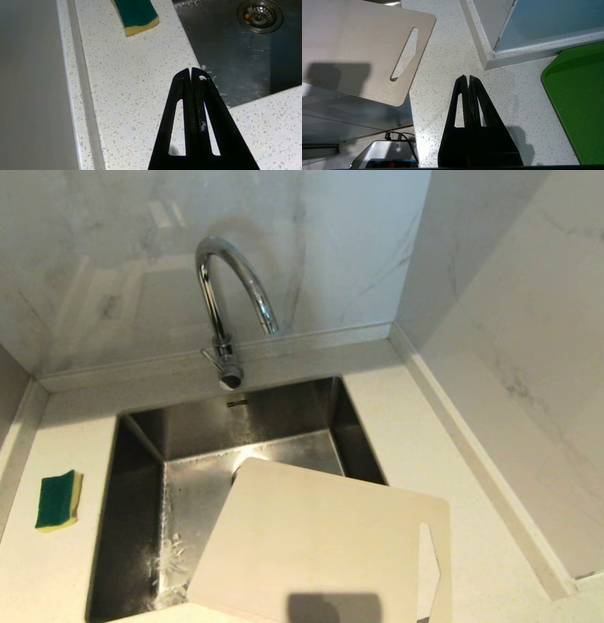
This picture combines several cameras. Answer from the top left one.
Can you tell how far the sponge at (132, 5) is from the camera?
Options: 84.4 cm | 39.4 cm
39.4 cm
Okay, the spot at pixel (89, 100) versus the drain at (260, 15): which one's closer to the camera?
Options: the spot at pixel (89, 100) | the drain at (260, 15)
the spot at pixel (89, 100)
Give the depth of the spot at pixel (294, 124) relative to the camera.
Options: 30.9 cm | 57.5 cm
30.9 cm
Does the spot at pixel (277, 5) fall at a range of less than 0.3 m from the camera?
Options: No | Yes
No
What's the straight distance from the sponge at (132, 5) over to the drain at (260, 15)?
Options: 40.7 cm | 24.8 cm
40.7 cm
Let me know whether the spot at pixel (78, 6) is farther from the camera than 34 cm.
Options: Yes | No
Yes
